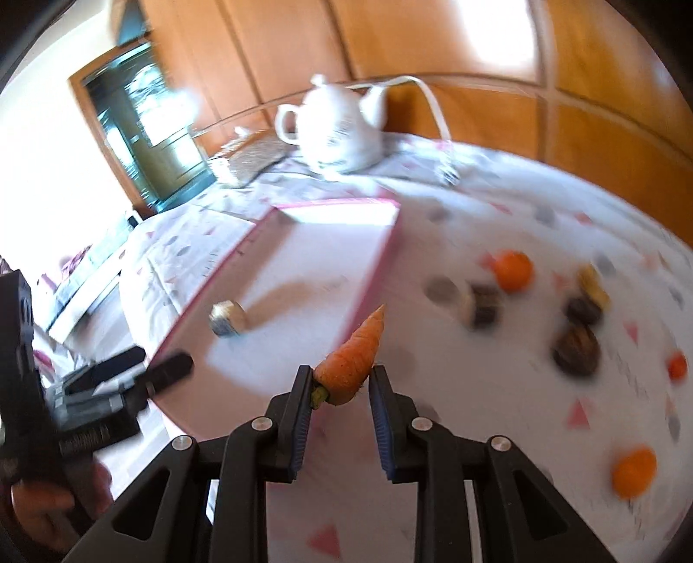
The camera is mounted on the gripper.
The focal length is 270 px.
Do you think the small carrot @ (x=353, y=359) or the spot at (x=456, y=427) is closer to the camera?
small carrot @ (x=353, y=359)
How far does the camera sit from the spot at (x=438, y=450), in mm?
64
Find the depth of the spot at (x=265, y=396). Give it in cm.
20.1
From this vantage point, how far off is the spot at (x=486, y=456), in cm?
6.2
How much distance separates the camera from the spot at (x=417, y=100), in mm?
369
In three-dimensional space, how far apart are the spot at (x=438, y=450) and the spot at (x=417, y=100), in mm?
525
